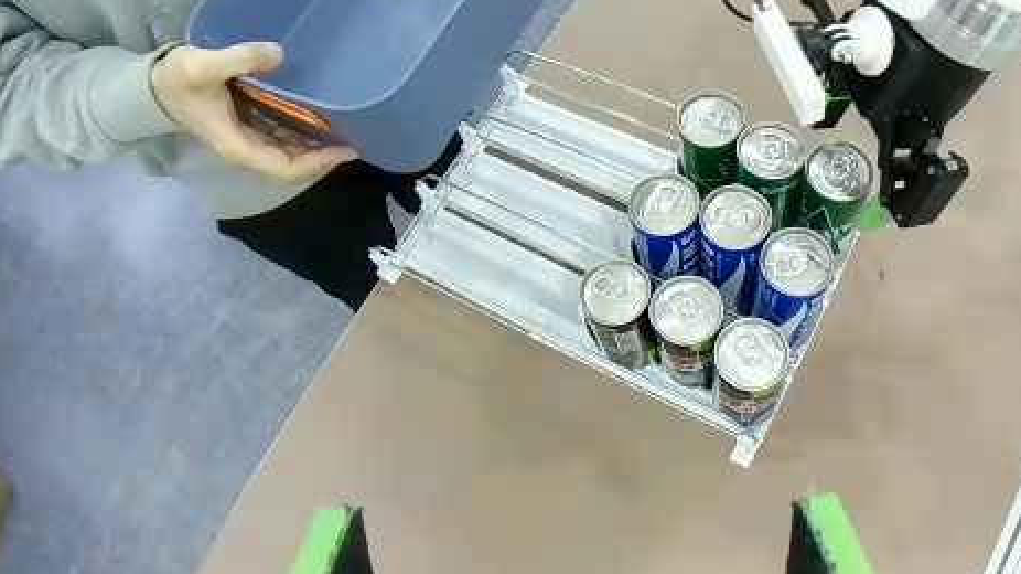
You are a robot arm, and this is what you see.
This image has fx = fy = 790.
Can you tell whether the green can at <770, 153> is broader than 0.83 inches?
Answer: Yes
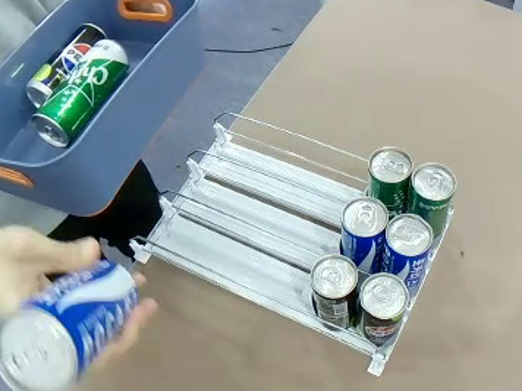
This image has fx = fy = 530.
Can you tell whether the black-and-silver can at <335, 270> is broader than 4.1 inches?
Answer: No
